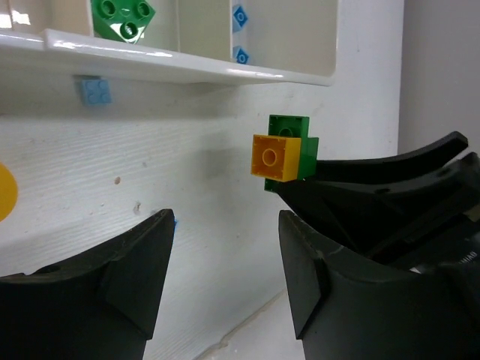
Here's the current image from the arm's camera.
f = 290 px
To tow the green brick at pixel (121,20) over to the yellow brick at pixel (275,154), which way should the robot drag it, left or right?
Answer:
right
Turned upside down, would this picture show the green brick at pixel (121,20) on the gripper's left?
Answer:
no
Does the right half of the photo contain less or more of the blue brick at pixel (95,90) than the left half?
Answer:
less
If the photo were flipped upside down, which of the yellow brick at pixel (275,154) or the green brick at pixel (121,20) would end up nearer the bottom edge?
Answer:
the green brick
If this photo were printed on thin paper and held up to a light, would the blue brick at pixel (95,90) look to the left or right of the yellow brick at pixel (275,154) when seen from the back?
Answer:
right
